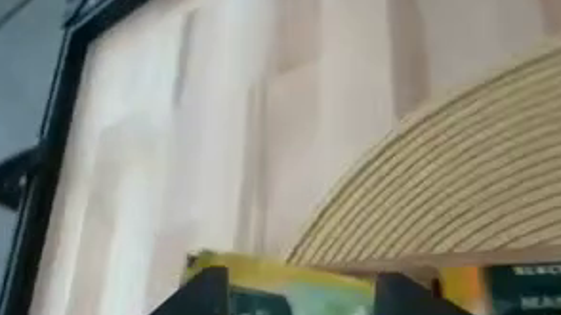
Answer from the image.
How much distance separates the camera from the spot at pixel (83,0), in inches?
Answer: Around 20.8 inches.
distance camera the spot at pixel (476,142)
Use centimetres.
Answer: Around 24.8 centimetres.
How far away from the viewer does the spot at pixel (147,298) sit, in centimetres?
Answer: Around 35.3 centimetres.
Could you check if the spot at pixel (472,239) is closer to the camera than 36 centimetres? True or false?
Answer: True.
